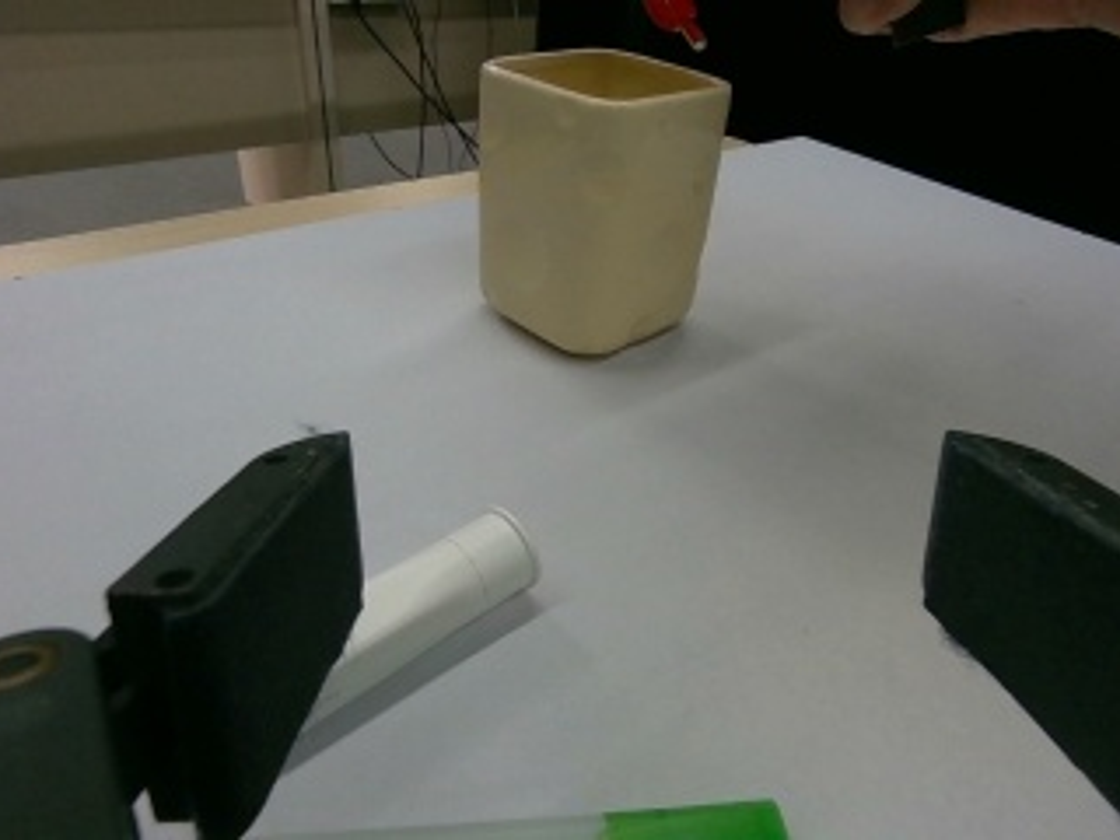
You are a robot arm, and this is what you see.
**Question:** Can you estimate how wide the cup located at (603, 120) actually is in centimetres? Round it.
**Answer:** ~10 cm

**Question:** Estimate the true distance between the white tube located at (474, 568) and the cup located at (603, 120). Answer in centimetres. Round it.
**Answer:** ~16 cm

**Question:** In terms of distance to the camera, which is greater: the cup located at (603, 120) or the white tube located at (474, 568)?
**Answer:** the cup

